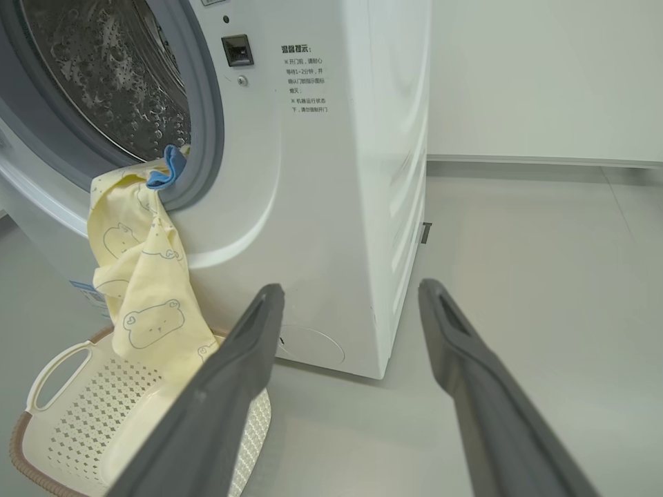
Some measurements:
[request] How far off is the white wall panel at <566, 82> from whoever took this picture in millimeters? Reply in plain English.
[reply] Depth: 660 mm.
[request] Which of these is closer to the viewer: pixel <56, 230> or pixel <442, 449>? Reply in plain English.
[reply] Pretty sure it's pixel <442, 449>.
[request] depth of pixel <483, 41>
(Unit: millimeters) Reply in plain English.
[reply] Around 652 mm.
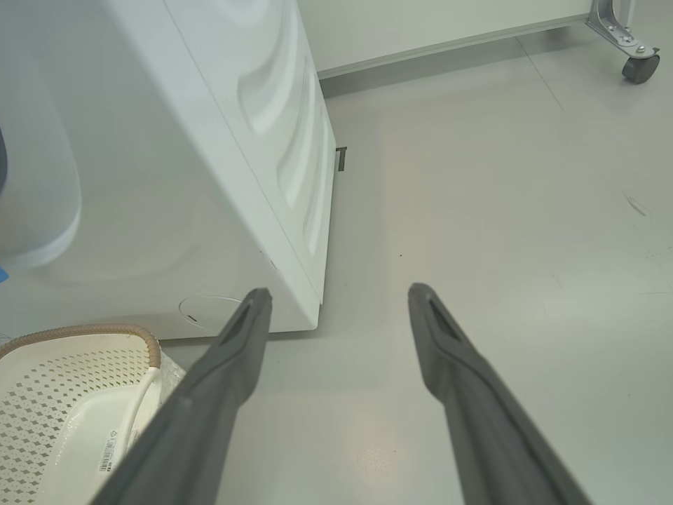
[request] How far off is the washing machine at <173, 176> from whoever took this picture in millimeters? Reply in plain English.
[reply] Depth: 255 mm.
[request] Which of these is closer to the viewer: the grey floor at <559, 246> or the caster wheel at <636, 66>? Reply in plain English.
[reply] Pretty sure it's the grey floor.
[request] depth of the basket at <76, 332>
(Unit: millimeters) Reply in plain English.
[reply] Around 405 mm.
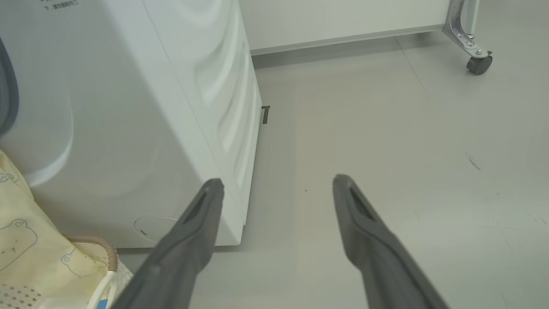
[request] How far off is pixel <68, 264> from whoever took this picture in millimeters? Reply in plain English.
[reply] Depth: 410 mm.
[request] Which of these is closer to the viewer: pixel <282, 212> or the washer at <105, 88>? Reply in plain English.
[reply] Pretty sure it's the washer at <105, 88>.
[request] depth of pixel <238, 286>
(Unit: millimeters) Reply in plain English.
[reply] Around 457 mm.
